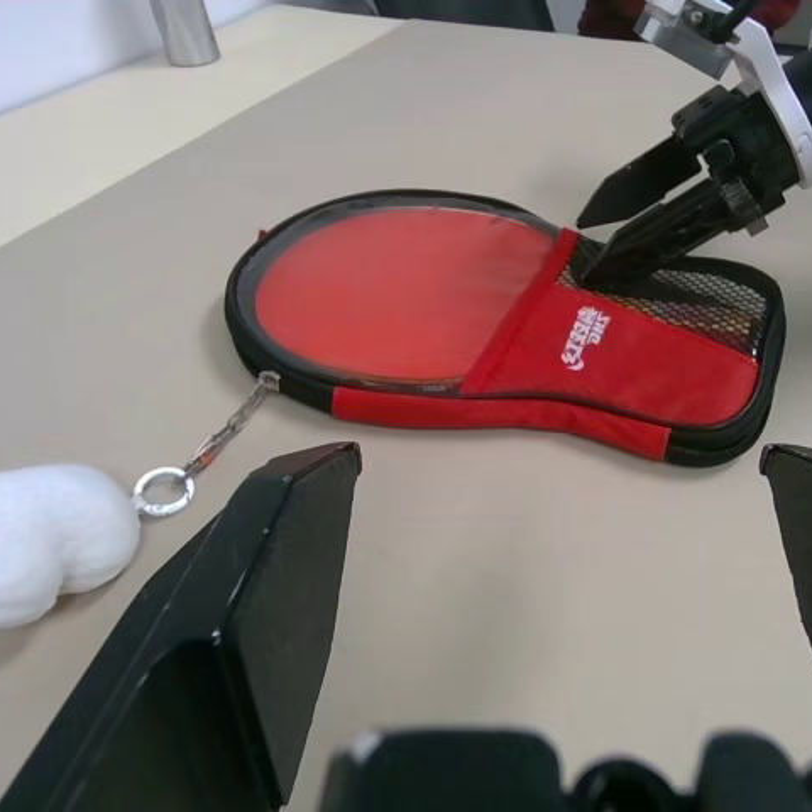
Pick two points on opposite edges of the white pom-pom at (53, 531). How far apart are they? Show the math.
Physical span ~ 4.5 cm
Opposite edges: (53, 466), (53, 604)
Apparent span = 604 - 466 = 138 px
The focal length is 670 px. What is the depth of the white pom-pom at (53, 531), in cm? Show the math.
Distance from the camera = focal length * physical span / apparent span = 670 * 4.5 / 138 = 21.8 cm
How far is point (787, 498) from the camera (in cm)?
9.8
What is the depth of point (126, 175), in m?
0.481
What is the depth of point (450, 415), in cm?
28.3
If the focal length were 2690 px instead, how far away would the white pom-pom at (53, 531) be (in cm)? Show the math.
Distance from the camera = focal length * physical span / apparent span = 2690 * 4.5 / 138 = 87.7 cm
